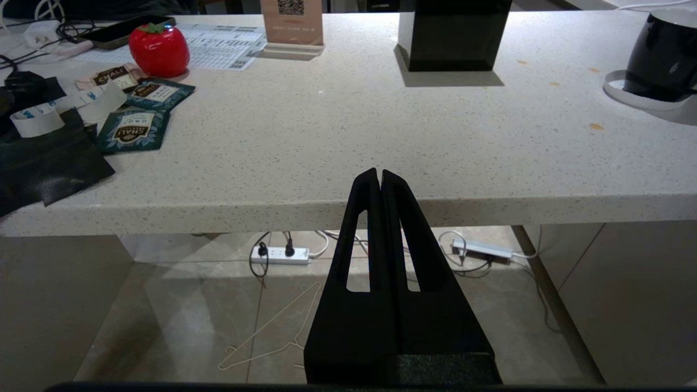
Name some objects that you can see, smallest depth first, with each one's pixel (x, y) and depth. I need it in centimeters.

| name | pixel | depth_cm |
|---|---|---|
| black plastic bag | [49, 168] | 35.5 |
| green tea bag packet | [129, 130] | 41.0 |
| black mug | [662, 65] | 42.8 |
| white tape strip | [93, 105] | 44.1 |
| green tea bag packet | [153, 93] | 47.1 |
| red tomato ornament | [159, 51] | 49.4 |
| white tape strip | [615, 81] | 49.7 |
| black box | [434, 35] | 50.3 |
| QR code sign stand | [294, 30] | 59.0 |
| black smartphone | [112, 37] | 64.7 |
| white power strip | [496, 251] | 132.1 |
| white power strip | [276, 255] | 132.4 |

